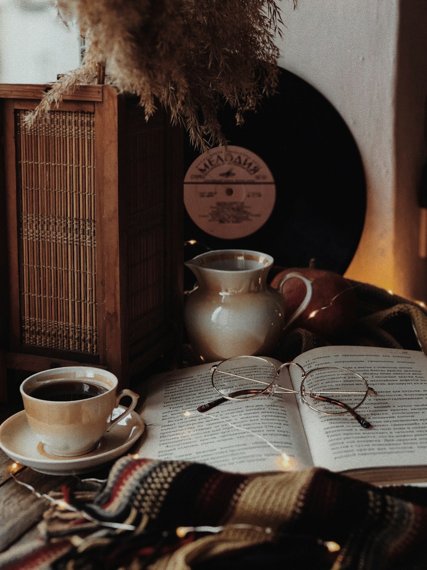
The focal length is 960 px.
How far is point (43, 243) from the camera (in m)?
0.922
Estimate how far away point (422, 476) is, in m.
0.808
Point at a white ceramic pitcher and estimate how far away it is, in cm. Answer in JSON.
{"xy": [235, 305], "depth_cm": 97.4}
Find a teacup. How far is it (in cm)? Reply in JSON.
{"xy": [72, 407], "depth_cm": 80.7}
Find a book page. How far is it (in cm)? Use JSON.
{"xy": [220, 426], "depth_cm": 87.0}
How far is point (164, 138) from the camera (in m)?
0.979
